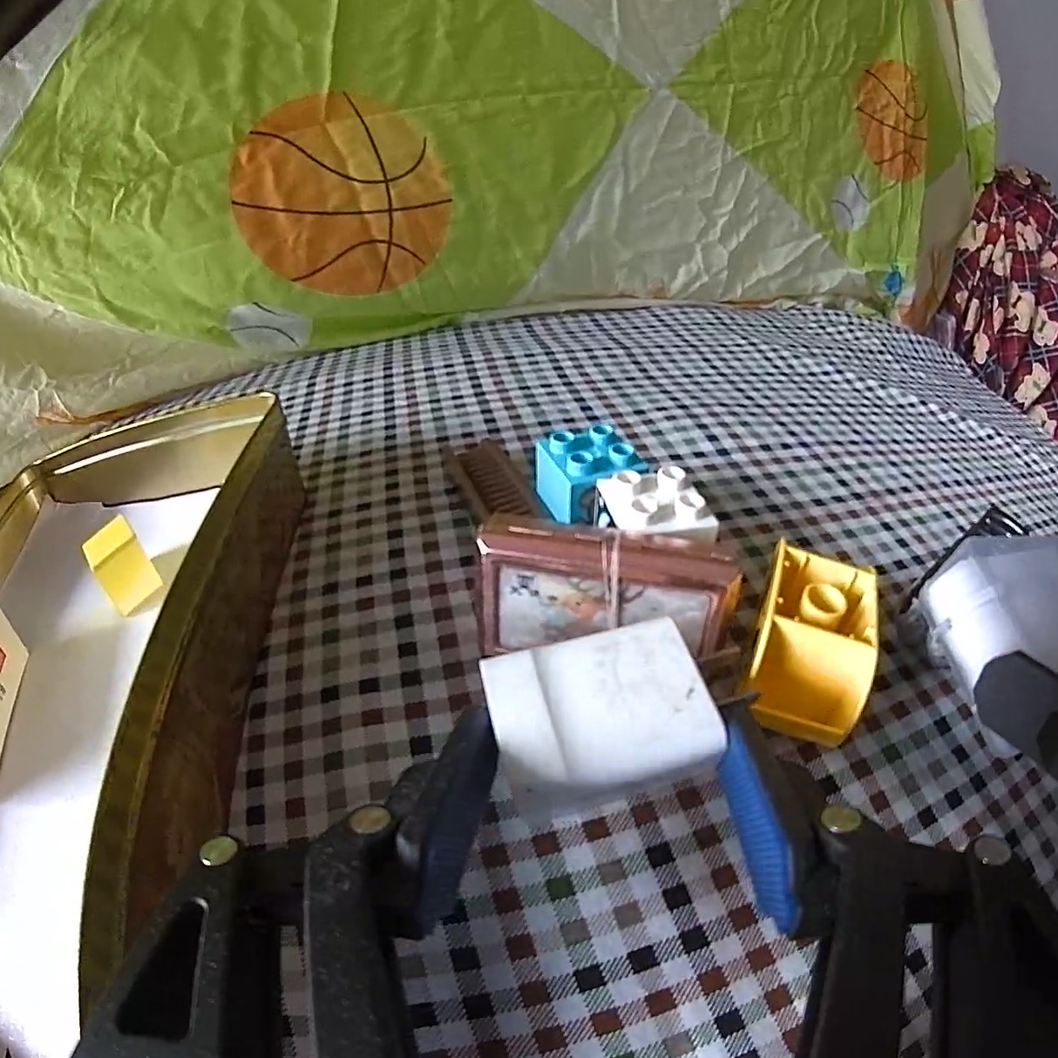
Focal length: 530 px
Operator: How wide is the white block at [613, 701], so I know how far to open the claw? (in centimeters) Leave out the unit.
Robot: 4.6
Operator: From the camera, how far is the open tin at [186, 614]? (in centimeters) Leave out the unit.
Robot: 11.3
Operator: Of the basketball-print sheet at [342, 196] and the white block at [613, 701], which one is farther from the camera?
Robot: basketball-print sheet
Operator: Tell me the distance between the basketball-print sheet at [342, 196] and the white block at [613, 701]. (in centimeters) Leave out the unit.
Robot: 35.9
